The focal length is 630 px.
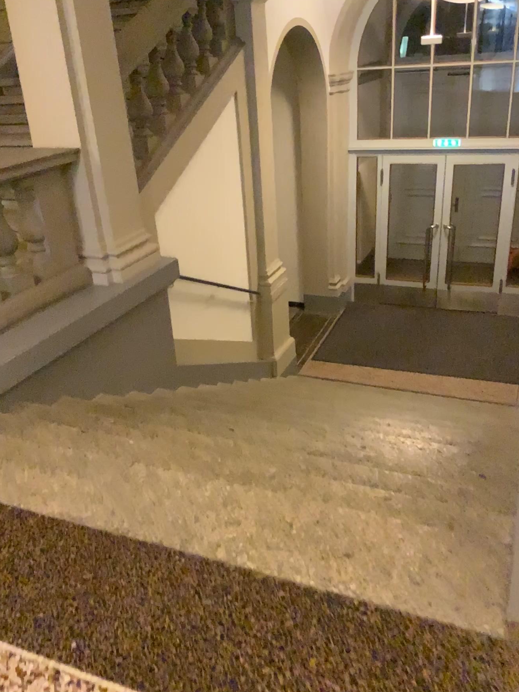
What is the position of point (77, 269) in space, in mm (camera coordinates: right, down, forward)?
(-1207, -506, 4182)

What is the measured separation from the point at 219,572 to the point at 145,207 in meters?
3.20

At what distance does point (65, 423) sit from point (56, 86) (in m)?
2.23

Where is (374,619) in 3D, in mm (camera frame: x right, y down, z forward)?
(302, 722, 1670)

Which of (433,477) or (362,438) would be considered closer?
(433,477)

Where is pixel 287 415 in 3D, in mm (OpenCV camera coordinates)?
(180, 437, 4009)

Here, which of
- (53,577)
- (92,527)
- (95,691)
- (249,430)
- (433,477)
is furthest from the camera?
(249,430)

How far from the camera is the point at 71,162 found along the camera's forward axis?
3905 millimetres

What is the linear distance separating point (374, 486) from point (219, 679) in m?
1.15

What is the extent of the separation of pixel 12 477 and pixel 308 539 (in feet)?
3.72

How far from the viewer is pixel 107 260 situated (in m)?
4.33

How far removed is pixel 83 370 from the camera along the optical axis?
157 inches

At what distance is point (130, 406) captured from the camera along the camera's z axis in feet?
12.5

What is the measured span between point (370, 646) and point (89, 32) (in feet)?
12.1

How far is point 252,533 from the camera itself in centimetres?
199

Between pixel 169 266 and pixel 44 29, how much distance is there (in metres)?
1.64

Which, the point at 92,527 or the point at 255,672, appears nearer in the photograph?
the point at 255,672

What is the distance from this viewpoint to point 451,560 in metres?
1.85

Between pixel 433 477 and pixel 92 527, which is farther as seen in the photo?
pixel 433 477

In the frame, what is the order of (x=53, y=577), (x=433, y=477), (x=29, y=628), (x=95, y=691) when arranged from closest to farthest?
1. (x=95, y=691)
2. (x=29, y=628)
3. (x=53, y=577)
4. (x=433, y=477)

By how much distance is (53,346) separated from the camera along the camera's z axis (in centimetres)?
359

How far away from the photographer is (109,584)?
72.1 inches

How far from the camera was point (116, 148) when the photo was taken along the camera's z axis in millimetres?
4218
